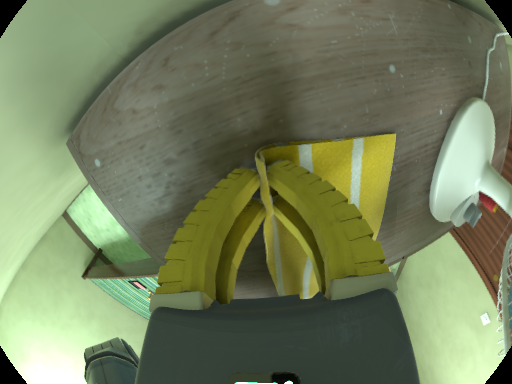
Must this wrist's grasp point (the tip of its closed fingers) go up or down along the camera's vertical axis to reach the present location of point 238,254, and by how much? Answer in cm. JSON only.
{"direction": "down", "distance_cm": 4.4}

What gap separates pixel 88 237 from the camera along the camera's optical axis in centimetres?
150.0

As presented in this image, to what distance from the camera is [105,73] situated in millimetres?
99

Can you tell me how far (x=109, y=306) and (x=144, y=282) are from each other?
131.1cm

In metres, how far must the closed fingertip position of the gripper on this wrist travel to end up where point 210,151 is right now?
0.057

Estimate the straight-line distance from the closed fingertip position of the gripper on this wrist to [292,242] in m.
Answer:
0.090

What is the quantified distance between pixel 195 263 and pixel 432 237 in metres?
0.400

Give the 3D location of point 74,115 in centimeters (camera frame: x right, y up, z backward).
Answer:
(-20.7, 8.7, -11.6)

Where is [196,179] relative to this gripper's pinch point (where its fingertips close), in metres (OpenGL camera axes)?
(-0.064, 0.009, -0.015)

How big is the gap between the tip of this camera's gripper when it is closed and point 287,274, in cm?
14.9

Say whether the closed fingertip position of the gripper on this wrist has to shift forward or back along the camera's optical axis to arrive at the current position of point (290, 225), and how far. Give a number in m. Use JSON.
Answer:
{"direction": "back", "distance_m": 0.020}

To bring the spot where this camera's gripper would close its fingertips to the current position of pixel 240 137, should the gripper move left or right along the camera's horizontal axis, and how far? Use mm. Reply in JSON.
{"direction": "left", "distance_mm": 21}

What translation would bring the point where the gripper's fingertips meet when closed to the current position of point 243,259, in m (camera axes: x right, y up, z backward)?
(-0.024, -0.091, -0.078)

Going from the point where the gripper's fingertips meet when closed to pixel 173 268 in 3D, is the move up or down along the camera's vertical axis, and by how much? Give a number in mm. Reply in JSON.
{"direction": "down", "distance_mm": 36}

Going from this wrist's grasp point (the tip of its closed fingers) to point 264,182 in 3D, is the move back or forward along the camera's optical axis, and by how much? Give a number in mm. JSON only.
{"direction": "back", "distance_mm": 19}

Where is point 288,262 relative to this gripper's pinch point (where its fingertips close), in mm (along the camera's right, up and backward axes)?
(35, -95, -74)

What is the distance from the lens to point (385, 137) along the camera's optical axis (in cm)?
13.1

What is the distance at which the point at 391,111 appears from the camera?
120 millimetres

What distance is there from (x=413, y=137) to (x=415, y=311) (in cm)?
260.3

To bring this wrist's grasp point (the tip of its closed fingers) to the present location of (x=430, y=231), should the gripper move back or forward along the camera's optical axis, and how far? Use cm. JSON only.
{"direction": "forward", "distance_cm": 6.3}
